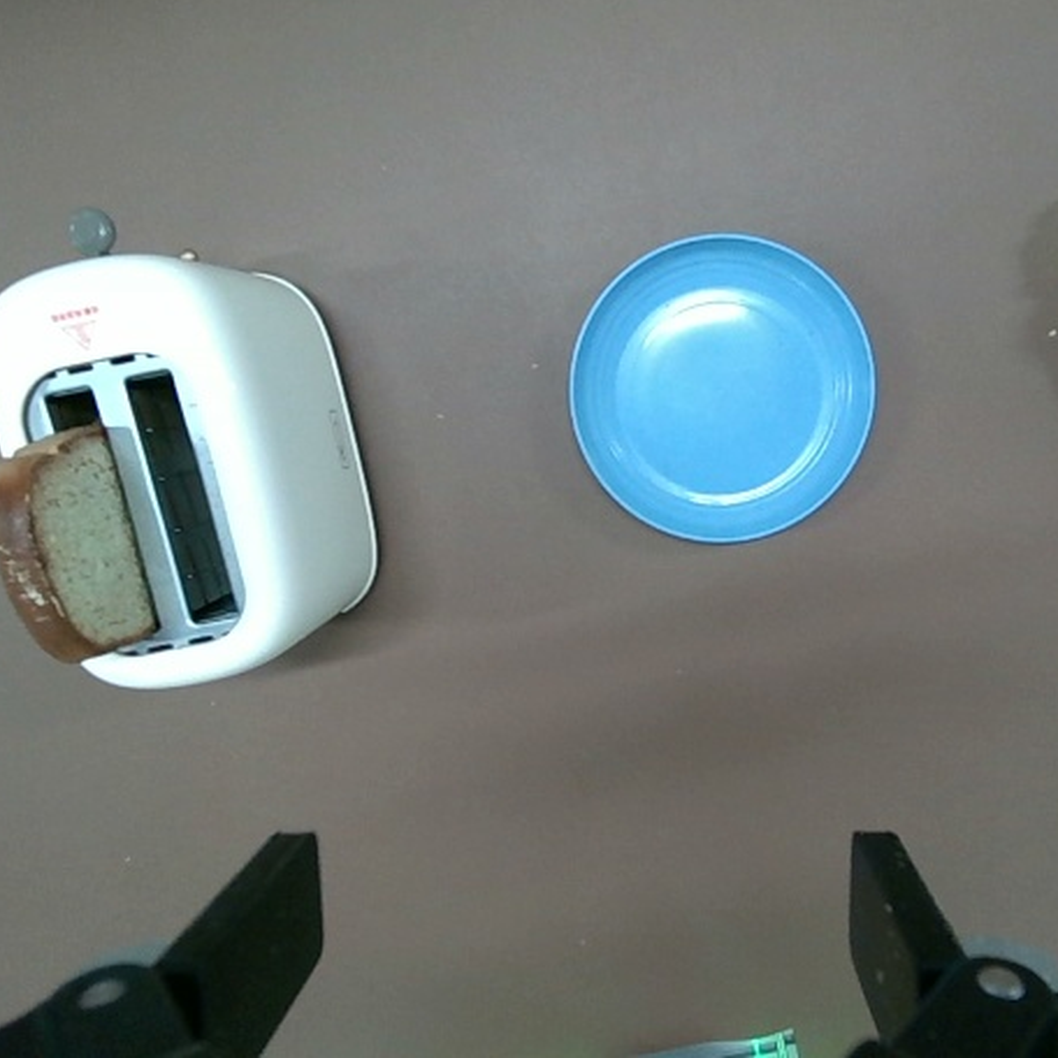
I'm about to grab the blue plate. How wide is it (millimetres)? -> Maybe 198mm.
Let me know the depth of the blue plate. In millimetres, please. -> Around 601mm.
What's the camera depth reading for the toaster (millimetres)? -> I'd say 446mm.
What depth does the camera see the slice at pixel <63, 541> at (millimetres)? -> The depth is 407mm.
